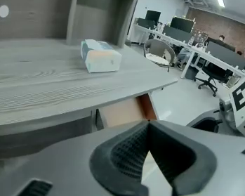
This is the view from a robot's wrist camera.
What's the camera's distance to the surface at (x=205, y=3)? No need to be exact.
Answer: Approx. 236 centimetres
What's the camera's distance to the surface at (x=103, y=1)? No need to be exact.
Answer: Approx. 39 centimetres
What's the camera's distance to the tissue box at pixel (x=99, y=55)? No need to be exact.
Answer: Approx. 25 centimetres
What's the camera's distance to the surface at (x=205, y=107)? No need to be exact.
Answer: Approx. 150 centimetres
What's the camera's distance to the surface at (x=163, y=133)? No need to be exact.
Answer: Approx. 9 centimetres
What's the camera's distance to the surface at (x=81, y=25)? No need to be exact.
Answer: Approx. 44 centimetres
